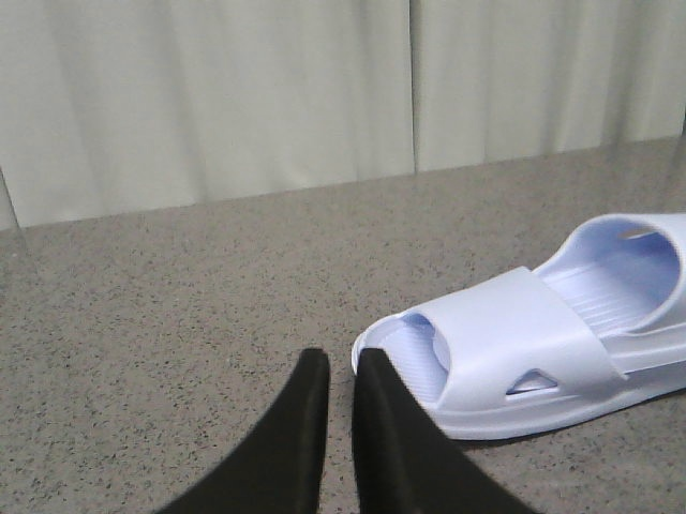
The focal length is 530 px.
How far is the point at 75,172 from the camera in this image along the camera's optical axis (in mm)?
537

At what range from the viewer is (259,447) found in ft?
0.244

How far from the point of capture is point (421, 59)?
57.7cm

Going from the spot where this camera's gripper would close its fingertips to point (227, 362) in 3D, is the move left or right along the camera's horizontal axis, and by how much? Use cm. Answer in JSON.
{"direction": "left", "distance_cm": 7.7}

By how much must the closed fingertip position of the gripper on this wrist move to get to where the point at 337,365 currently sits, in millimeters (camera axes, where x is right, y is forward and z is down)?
(-4, 230, 52)

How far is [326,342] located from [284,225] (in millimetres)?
189

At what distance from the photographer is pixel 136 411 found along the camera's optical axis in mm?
318

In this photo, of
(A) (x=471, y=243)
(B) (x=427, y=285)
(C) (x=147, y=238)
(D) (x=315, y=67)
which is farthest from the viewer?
(D) (x=315, y=67)

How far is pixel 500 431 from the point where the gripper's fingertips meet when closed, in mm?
197

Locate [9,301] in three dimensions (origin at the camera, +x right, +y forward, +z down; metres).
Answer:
(-0.268, 0.428, 0.053)

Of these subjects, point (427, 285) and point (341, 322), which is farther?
point (427, 285)

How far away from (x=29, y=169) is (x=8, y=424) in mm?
298

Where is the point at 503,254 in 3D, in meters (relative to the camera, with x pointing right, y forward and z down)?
(0.141, 0.467, 0.016)

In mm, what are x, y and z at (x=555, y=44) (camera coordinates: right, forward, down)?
(247, 621, -223)

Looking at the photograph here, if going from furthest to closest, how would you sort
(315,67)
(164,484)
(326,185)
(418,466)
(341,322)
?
(326,185) > (315,67) > (341,322) > (164,484) > (418,466)

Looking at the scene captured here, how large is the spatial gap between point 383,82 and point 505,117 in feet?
0.566

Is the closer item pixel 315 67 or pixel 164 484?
pixel 164 484

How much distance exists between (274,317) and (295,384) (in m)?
0.307

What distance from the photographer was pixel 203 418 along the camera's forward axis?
0.311 meters

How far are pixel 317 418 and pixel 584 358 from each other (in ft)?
0.768

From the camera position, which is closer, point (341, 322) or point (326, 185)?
point (341, 322)

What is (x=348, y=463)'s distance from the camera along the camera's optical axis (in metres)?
0.282

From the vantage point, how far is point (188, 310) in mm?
409

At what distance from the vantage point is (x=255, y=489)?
0.064 m

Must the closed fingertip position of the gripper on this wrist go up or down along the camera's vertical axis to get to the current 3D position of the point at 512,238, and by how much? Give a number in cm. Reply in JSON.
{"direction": "up", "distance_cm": 3.1}

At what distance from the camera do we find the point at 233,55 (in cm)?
53.3

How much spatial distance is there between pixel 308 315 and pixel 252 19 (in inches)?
12.07
